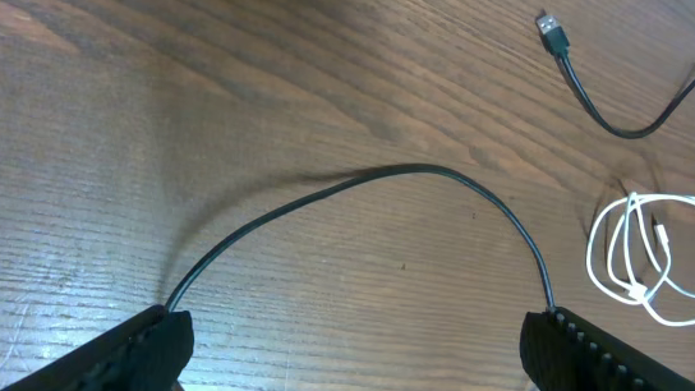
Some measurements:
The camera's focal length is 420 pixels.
The point at <56, 334> sits 0.206 m from the camera.
distance from the point at <188, 242> to the point at <279, 210> is roughly 0.052 m
The point at <281, 295> and the point at <431, 242> sit about 0.108 m from each other.
The point at <693, 124> appears at a camera distance of 0.403 m.
The point at <188, 242> is at a depth of 0.226 m.
Depth-wise, of the point at <452, 385> and the point at <279, 210>, the nearer is the point at <279, 210>.
